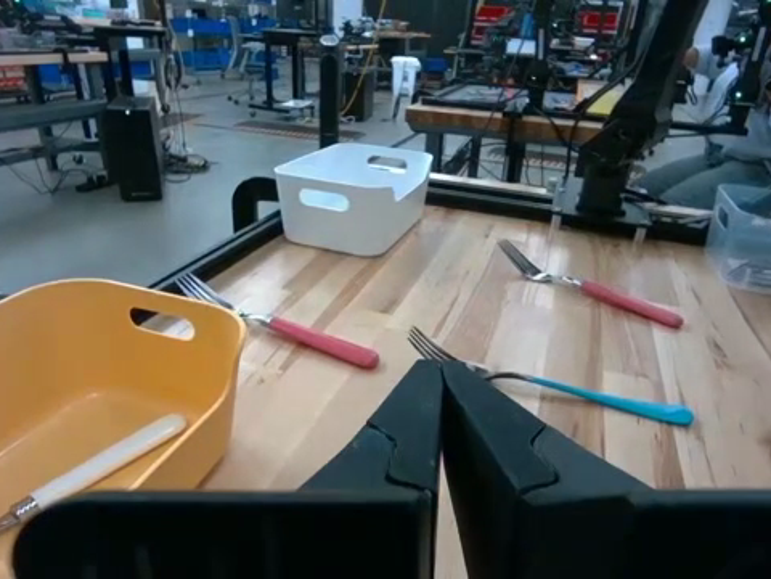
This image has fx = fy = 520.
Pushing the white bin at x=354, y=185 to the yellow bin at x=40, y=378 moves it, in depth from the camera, closer
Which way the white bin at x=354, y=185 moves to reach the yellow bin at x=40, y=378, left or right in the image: left.
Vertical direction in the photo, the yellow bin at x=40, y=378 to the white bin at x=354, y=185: up.
